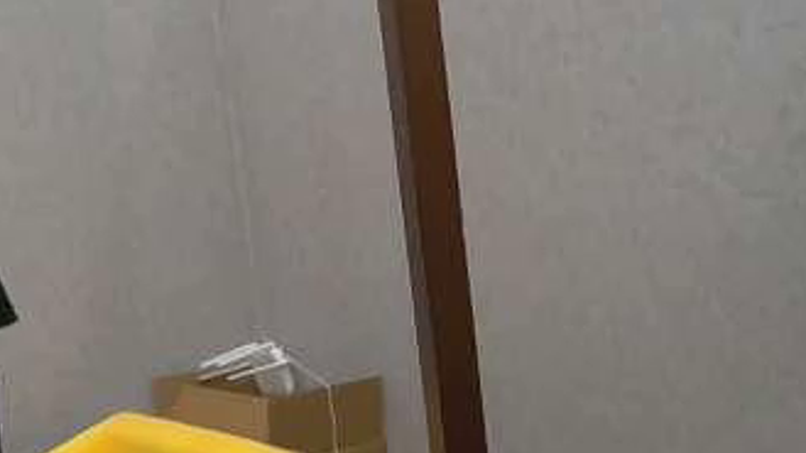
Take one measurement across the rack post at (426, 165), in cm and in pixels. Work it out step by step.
Physical size ≈ 4.8 cm
Edges: (396, 169), (457, 162)
Apparent size = sqrt((457 - 396)^2 + (169 - 162)^2) = 61 px
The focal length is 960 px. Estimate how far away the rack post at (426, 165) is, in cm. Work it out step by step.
Distance = focal length * physical size / apparent size = 960 * 4.8 / 61 = 75.5 cm
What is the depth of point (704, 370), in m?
1.53
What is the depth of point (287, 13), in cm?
235.2
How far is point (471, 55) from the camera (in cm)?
186.0
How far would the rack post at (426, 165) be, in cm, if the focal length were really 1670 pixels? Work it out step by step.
Distance = focal length * physical size / apparent size = 1670 * 4.8 / 61 = 131.4 cm
